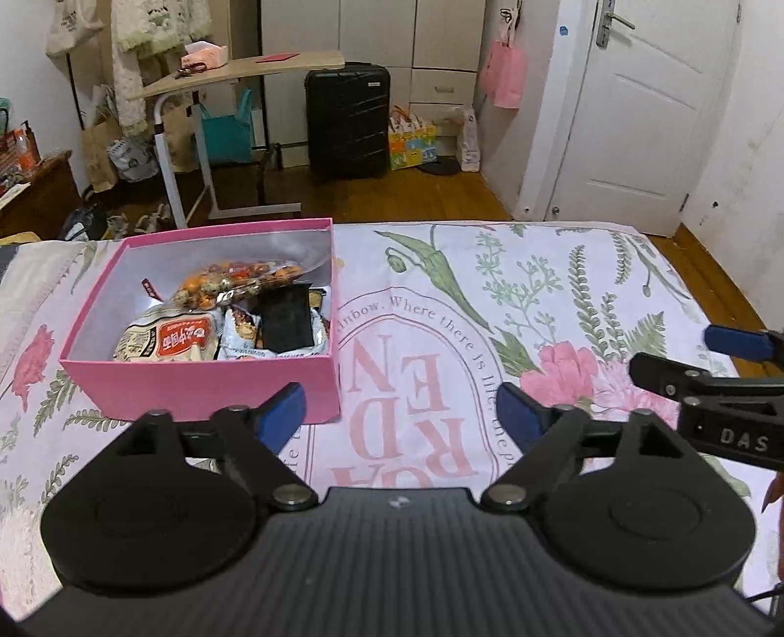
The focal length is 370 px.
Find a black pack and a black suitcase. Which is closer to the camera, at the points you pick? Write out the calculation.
Black pack: pixel (287, 323), depth ≈ 35.2 cm
Black suitcase: pixel (348, 122), depth ≈ 141.3 cm
Comparison: 35.2 < 141.3
Closer: black pack
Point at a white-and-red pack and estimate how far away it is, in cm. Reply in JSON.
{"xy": [171, 337], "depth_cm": 30.3}
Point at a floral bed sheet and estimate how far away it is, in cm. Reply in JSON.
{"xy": [490, 304], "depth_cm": 46.7}
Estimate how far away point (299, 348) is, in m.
0.336
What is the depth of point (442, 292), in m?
0.481
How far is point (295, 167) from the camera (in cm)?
169.4
